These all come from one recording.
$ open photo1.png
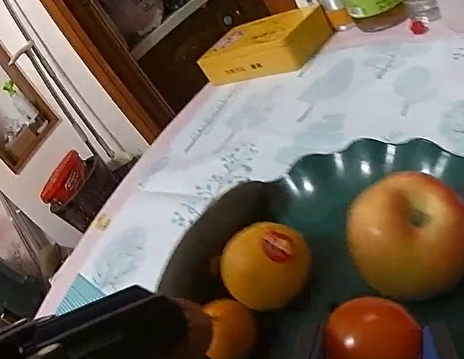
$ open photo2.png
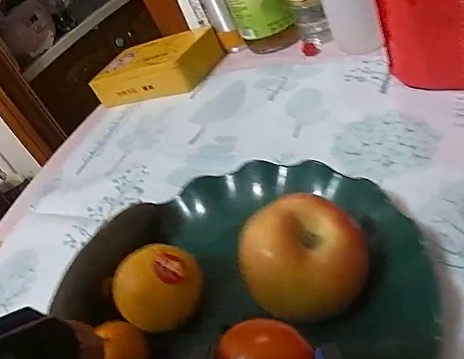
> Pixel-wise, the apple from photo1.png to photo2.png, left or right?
Left.
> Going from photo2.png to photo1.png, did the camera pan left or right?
Left.
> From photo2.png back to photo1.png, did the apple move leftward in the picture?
No.
